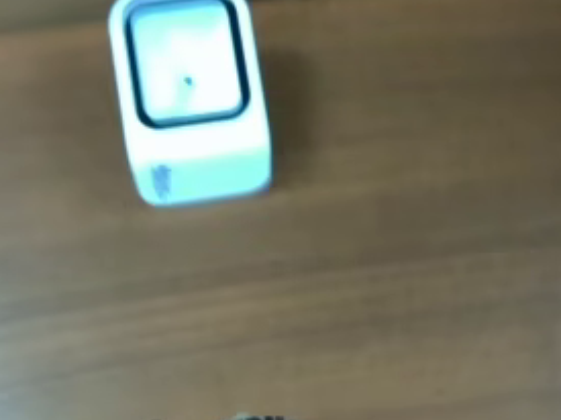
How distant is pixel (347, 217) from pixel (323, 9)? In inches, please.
7.1 inches

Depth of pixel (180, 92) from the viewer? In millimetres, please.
410 millimetres

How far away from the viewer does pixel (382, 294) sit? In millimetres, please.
435 millimetres

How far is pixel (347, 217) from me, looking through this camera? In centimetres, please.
45.7 centimetres

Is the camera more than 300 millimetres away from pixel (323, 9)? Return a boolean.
true

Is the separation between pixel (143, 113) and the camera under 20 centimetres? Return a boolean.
false

